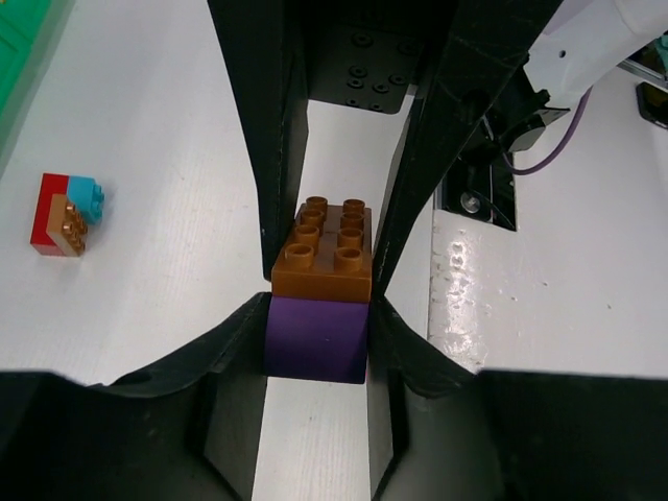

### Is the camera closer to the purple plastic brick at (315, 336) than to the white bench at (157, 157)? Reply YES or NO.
YES

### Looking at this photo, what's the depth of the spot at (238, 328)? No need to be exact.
4 inches

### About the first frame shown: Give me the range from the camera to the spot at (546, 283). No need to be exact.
21 inches

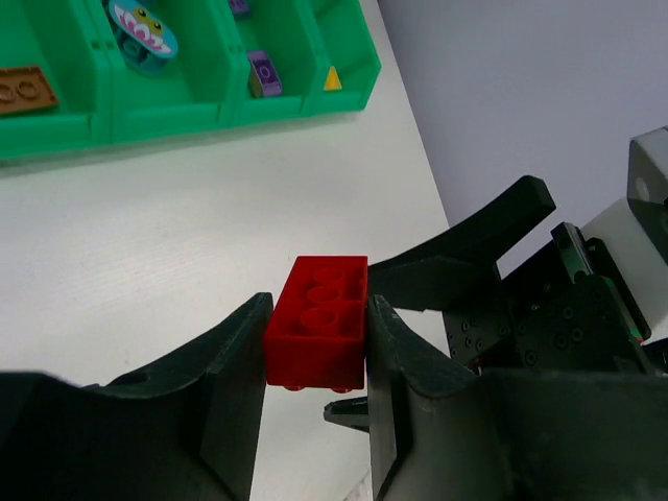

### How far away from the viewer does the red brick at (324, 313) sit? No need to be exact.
5 inches

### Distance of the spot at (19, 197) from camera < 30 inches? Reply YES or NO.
YES

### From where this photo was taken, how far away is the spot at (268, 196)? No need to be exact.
19 inches

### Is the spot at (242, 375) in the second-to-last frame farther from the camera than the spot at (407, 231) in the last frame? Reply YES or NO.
NO

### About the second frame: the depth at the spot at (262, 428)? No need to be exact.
16 inches

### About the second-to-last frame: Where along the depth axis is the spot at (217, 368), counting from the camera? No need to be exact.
3 inches

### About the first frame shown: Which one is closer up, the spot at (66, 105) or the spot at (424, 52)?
the spot at (424, 52)

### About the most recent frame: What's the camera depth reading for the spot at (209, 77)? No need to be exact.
15 inches

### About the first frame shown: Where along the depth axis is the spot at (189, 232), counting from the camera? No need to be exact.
16 inches

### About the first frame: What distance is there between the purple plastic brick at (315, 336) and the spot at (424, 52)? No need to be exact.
4 inches

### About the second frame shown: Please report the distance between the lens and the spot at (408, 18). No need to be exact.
29 inches

